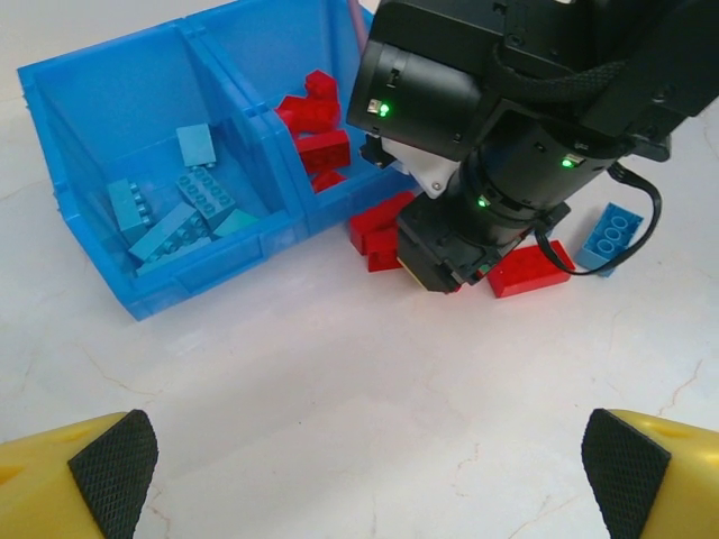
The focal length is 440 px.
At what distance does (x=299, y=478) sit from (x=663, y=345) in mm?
292

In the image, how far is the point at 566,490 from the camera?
0.945 ft

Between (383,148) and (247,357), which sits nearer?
(383,148)

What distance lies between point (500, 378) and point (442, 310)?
7.0 centimetres

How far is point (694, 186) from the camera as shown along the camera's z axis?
427 mm

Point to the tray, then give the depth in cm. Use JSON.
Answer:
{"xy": [79, 89], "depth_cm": 40.1}

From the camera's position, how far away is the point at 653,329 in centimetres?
34.8

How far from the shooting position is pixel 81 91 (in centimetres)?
40.3

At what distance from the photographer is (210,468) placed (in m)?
0.302

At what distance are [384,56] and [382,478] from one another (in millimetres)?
256

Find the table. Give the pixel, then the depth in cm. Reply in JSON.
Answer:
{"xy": [337, 393], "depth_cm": 32.7}

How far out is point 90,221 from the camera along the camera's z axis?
11.87 inches

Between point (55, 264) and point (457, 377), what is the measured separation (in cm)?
36.8

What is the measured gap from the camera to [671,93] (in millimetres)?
145

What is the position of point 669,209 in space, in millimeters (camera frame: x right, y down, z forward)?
(292, -56, 414)

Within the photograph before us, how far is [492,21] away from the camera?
0.169 metres

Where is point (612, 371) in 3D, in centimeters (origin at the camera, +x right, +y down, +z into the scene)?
(19.1, 7.7, 33.1)

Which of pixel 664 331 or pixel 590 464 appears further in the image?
pixel 664 331

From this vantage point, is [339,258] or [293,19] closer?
[339,258]
